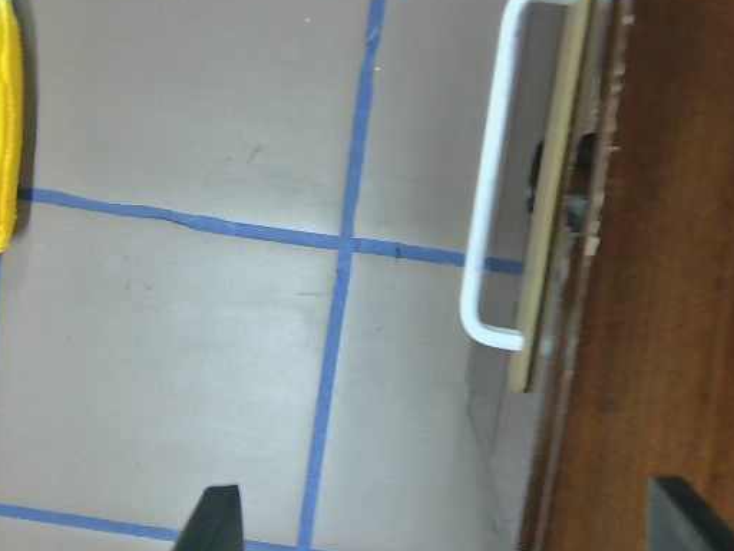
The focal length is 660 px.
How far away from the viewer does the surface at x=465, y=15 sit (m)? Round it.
0.43 m

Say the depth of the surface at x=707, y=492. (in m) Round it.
0.26 m

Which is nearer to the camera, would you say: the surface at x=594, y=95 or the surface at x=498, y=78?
the surface at x=594, y=95

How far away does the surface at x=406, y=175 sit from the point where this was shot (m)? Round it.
0.45 m

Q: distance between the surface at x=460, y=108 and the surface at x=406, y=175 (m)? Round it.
0.06 m

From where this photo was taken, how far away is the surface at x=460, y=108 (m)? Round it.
0.44 m

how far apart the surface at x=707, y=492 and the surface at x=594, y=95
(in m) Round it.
0.16 m

